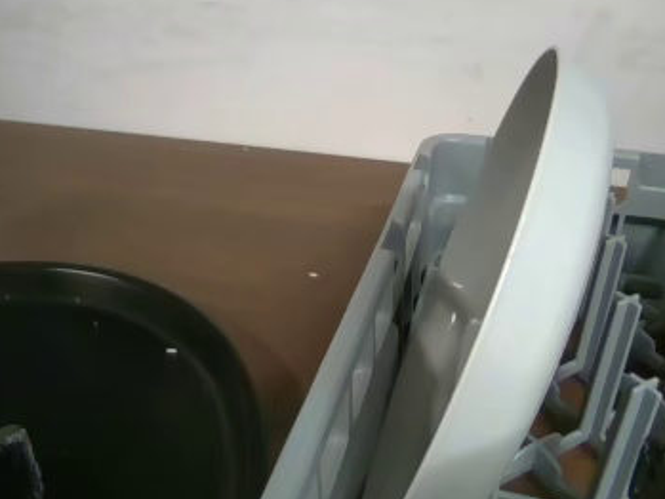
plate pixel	513,315
